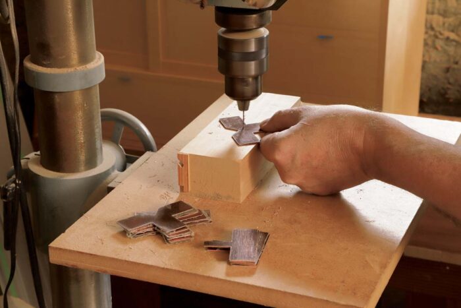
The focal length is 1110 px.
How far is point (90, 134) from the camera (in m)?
1.445
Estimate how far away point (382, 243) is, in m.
1.292
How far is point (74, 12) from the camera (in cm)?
137.2
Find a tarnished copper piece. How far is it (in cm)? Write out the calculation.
Location: (166, 222)
Edge pixels: (120, 226), (210, 217)
Apparent span = √((210 - 120)² + (226 - 217)²) = 90 px
Actual span ≈ 10.7 cm
Distance from the camera = focal length · actual span / apparent span = 1110 · 10.7 / 90 = 132.0 cm
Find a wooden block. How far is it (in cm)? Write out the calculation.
Location: (225, 156)
Edge pixels: (191, 193), (283, 95)
Apparent span = √((283 - 191)² + (193 - 95)²) = 134 px
Actual span ≈ 17.0 cm
Distance from the camera = focal length · actual span / apparent span = 1110 · 17.0 / 134 = 140.8 cm
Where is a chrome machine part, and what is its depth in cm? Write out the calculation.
Location: (242, 51)
Edge pixels: (242, 9), (244, 109)
Apparent span = √((244 - 242)² + (109 - 9)²) = 100 px
Actual span ≈ 12.1 cm
Distance from the camera = focal length · actual span / apparent span = 1110 · 12.1 / 100 = 134.3 cm
